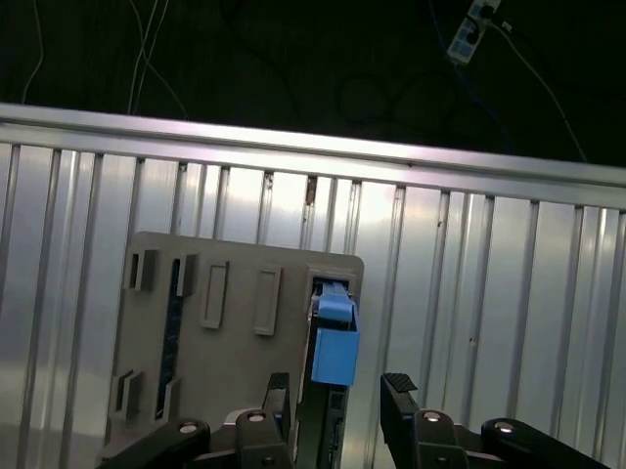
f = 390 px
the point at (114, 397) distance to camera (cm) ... 32.1
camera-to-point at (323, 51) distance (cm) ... 117.3
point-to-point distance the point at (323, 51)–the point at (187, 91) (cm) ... 43.6
